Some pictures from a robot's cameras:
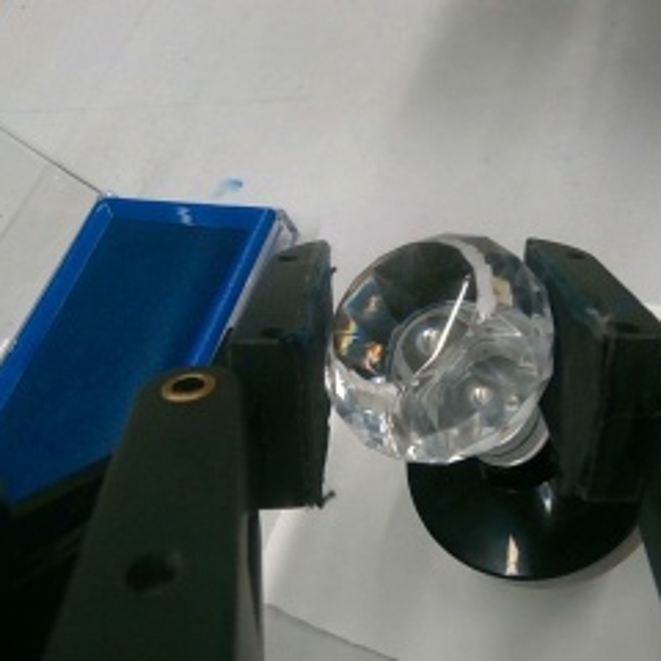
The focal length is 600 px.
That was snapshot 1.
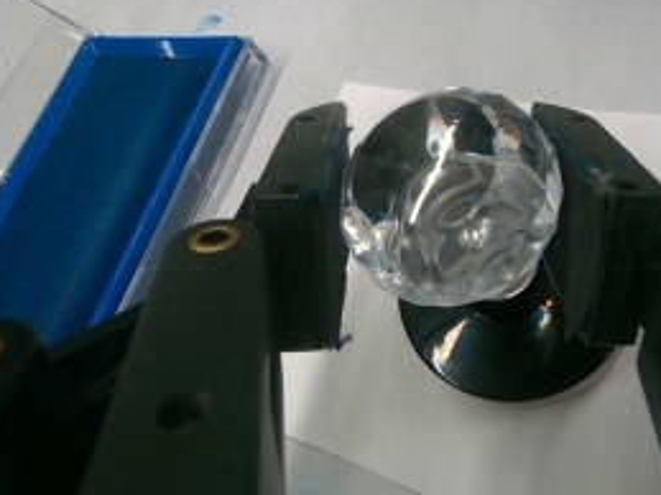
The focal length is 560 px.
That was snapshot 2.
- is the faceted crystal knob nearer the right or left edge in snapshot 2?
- Right.
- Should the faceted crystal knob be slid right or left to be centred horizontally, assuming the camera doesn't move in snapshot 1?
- Left.
